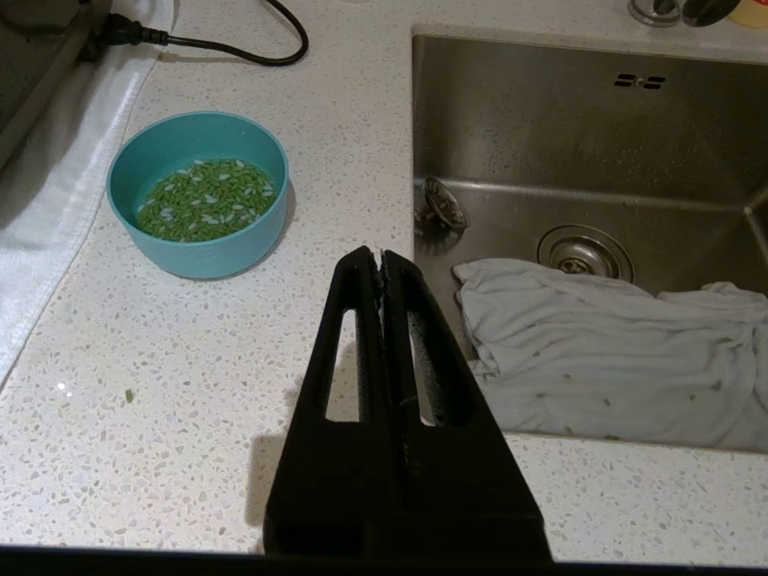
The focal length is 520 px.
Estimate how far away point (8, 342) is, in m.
0.32
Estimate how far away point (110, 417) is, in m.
0.30
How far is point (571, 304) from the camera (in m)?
0.58
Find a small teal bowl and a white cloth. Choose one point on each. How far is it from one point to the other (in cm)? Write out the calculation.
Small teal bowl: pixel (189, 137), depth ≈ 35.9 cm
White cloth: pixel (612, 362), depth ≈ 55.3 cm
Gap across the image ≈ 44.5 cm
Depth gap = 55.3 - 35.9 = 19.4 cm
Straight-line distance = sqrt(gap across the image^2 + depth gap^2) = sqrt(44.5^2 + 19.4^2) = 48.5 cm
